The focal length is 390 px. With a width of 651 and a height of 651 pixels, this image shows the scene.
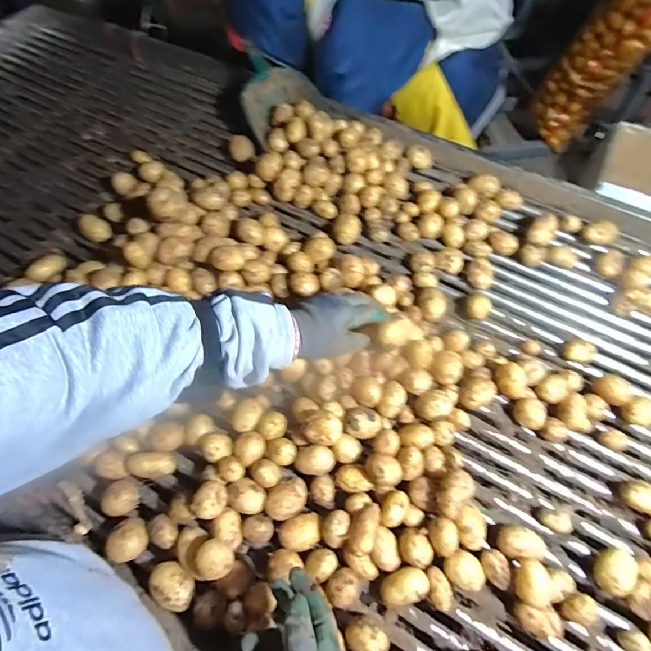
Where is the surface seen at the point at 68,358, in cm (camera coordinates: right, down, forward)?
(-20.5, 2.6, 30.9)

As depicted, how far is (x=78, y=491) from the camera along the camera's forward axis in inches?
22.24

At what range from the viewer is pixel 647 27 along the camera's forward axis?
53.87 inches

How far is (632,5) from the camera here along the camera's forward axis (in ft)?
4.334

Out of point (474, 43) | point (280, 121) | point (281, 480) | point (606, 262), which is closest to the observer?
point (281, 480)

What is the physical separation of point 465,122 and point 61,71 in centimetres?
115.4

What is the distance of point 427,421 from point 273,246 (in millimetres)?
427

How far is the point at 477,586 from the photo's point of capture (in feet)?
1.639

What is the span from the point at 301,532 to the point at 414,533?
0.487 ft

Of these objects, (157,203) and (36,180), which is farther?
(36,180)

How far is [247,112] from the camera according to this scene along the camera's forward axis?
0.894 metres

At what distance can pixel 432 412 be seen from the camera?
575 mm

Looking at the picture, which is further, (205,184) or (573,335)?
(205,184)

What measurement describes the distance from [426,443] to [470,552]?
0.479 ft

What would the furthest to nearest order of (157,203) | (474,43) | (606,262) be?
1. (474,43)
2. (606,262)
3. (157,203)

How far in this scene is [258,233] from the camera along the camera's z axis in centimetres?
71.0

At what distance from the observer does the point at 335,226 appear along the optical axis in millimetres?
774

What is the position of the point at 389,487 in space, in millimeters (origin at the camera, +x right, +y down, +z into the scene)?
(90, 227, 543)

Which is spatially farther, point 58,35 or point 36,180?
point 58,35

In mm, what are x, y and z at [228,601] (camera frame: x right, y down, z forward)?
(-123, 349, 490)

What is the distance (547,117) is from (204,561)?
2.185 meters

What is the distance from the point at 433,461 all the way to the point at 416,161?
0.626 m

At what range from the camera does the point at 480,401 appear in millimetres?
594
